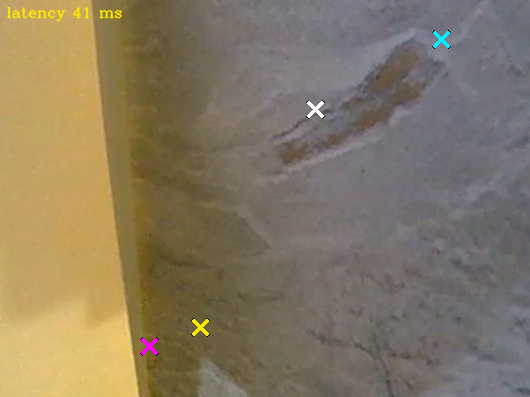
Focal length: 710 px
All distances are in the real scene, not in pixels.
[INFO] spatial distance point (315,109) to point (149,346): 6.1 cm
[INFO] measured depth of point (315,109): 8.8 cm
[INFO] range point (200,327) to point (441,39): 6.1 cm
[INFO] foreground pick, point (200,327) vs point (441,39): point (441,39)
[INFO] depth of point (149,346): 12.8 cm
